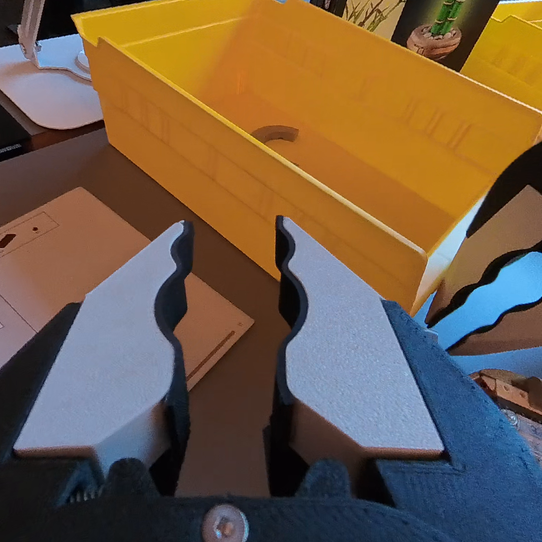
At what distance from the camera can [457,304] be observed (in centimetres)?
24.4

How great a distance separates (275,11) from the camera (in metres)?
0.378

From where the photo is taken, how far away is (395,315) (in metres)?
0.093

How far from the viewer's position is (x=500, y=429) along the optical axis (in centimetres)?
7.0

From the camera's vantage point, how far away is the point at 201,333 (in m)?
0.241

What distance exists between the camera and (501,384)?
8.53 inches

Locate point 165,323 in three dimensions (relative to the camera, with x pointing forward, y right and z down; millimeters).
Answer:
(91, -26, 13)

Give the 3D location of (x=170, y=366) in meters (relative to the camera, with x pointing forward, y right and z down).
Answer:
(0.076, -0.020, 0.019)

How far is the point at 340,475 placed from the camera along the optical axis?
0.061 m

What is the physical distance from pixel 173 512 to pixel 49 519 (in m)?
0.016

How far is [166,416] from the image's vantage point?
71 mm

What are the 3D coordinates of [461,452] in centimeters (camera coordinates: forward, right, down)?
(6.6, 3.0, 2.9)

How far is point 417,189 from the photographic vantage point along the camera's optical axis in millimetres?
380
